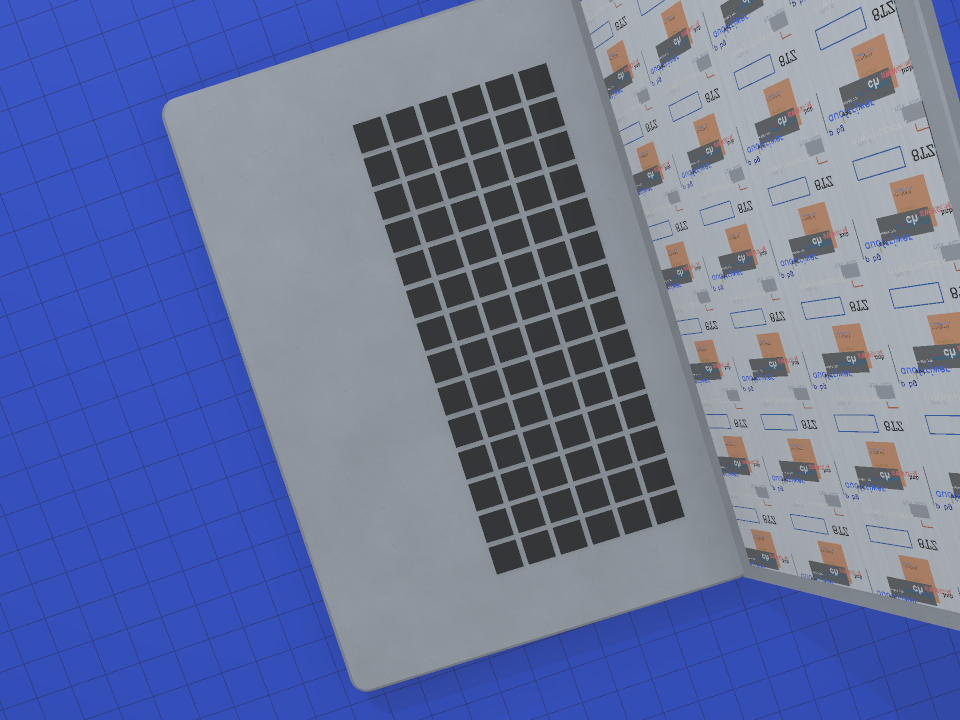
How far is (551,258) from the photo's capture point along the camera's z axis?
0.56 metres

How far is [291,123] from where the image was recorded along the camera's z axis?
0.56 meters

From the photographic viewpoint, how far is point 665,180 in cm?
52.5

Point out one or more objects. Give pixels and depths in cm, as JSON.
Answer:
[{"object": "laptop", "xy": [597, 310], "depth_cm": 56.4}]

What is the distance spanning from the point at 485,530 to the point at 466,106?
236 millimetres

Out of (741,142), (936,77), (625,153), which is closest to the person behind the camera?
(936,77)

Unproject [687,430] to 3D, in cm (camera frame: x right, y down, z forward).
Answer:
(11.6, 4.0, 57.0)

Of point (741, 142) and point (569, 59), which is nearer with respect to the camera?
point (741, 142)

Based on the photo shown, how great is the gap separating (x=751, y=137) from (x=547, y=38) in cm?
15.0

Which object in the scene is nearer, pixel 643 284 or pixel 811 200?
pixel 811 200

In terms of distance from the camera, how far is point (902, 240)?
1.301 feet

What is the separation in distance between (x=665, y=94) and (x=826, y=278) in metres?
0.13

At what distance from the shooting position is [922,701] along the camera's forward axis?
59.4 cm

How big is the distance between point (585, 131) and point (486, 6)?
8.6cm

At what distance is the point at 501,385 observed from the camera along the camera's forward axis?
56.7cm

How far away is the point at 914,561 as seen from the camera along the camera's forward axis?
447 mm

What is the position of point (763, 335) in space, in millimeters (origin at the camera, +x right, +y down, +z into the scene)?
(137, -12, 492)

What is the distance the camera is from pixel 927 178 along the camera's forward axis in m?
0.38
